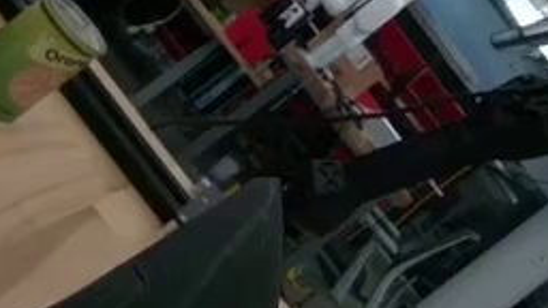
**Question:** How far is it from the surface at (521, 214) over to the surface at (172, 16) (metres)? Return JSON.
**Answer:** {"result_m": 2.39}

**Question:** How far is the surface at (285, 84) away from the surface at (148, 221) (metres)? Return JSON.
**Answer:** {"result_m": 2.27}

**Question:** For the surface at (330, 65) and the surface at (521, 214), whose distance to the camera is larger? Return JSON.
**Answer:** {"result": "surface at (521, 214)"}

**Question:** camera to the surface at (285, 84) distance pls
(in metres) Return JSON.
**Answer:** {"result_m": 2.99}

